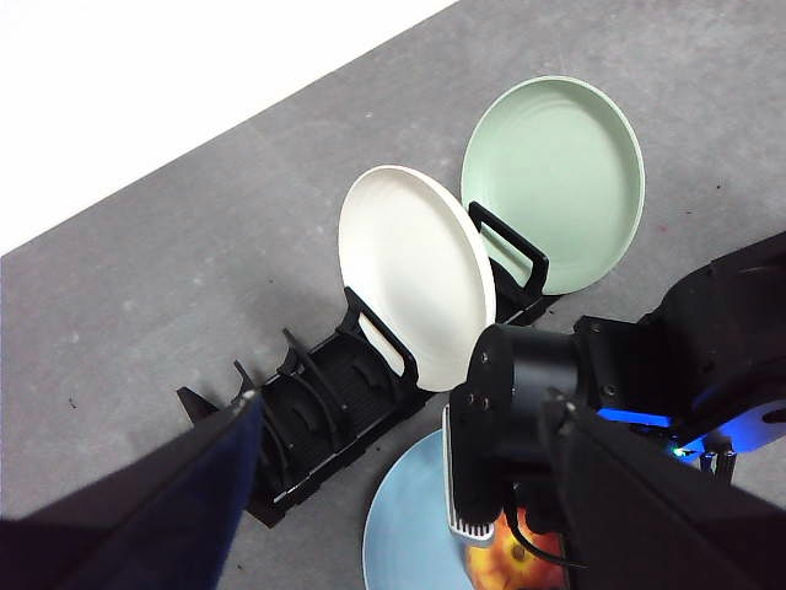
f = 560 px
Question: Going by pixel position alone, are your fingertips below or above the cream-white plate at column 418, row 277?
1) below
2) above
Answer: 1) below

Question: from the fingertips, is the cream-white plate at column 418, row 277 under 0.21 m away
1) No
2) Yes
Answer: 1) No

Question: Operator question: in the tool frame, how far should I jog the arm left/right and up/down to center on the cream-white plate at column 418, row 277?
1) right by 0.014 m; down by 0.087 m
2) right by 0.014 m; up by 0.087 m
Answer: 1) right by 0.014 m; down by 0.087 m

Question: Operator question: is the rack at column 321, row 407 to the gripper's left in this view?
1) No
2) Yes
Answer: 2) Yes

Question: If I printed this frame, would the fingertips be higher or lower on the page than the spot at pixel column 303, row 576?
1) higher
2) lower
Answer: 1) higher

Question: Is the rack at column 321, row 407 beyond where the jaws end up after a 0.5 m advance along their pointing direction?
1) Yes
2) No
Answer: 2) No

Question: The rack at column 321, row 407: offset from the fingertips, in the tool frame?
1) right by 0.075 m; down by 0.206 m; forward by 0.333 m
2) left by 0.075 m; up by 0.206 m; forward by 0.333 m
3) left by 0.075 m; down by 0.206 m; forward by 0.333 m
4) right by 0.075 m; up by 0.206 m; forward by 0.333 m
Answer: 3) left by 0.075 m; down by 0.206 m; forward by 0.333 m

